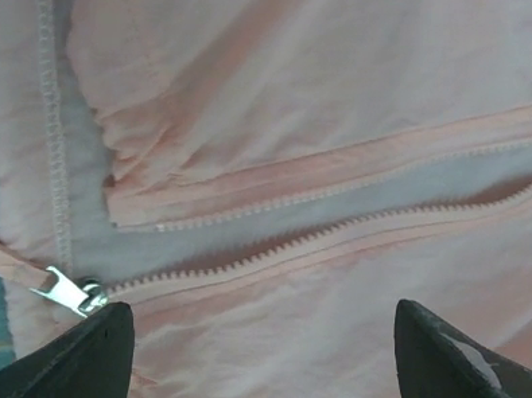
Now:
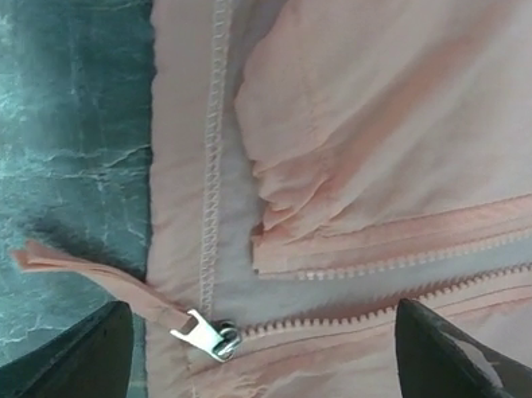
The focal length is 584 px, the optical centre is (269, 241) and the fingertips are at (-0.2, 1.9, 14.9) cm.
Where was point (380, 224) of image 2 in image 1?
[235, 172]
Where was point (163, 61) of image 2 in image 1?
out of view
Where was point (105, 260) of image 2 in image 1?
out of view
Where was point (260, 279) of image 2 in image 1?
[119, 232]
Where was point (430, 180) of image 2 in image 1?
[279, 127]
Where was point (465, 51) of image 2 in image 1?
out of view
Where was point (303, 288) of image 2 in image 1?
[165, 240]
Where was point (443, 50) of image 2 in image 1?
out of view
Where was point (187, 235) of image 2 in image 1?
[34, 189]
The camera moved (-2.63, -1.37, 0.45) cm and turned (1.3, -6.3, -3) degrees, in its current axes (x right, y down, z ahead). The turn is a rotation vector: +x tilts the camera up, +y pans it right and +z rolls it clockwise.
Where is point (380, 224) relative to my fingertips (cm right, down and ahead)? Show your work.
In image 1: (235, 172)
Lens distortion: small
Corrected for the turn = (235, 172) rotated by (-1.3, 6.3, 3) degrees = (303, 185)
Shift in x = 303 − 380 = -77 px
Pixels from centre = 303 − 269 = 34 px
Depth = (focal length × move right − pixels from centre × move ahead) / shift = (584 × (-2.63) − 34 × 0.45) / (-77) = (-1535.92 − 15.3) / (-77) = -1551.22 / (-77) = 20.1 cm
Right of the camera = (x − centre x) × depth / focal length = (380 − 269) × 20.1 / 584 = 3.8 cm
Down from the camera = (y − centre y) × depth / focal length = (224 − 241) × 20.1 / 584 = -0.6 cm
Offset = (right, down, depth) − fingertips = (3.8, -0.6, 20.1) − (-0.2, 1.9, 14.9) = (4.0, -2.5, 5.2) cm
Between the fingers? no
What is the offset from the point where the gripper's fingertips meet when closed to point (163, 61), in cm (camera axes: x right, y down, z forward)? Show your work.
In image 1: out of view, so can't triangulate
Depth ≈ 15.6 cm
Right of the camera = (x − centre x) × depth / focal length = (163 − 269) × 15.6 / 584 = -2.8 cm
Down from the camera = (y − centre y) × depth / focal length = (61 − 241) × 15.6 / 584 = -4.8 cm
Offset = (right, down, depth) − fingertips = (-2.8, -4.8, 15.6) − (-0.2, 1.9, 14.9) = (-2.6, -6.7, 0.7) cm
Between the fingers? no
